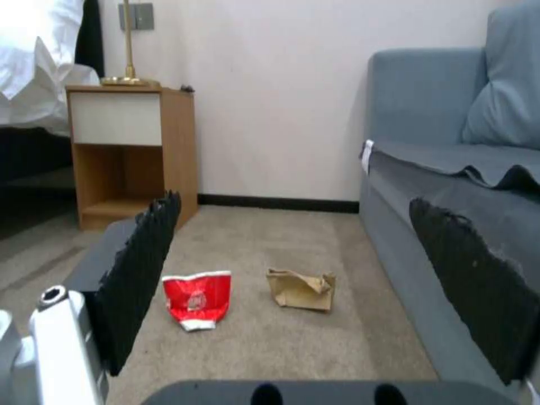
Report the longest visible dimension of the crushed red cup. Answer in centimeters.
15.0 cm.
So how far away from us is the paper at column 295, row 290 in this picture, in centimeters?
73.4 cm.
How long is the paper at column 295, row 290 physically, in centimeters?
16.9 cm.
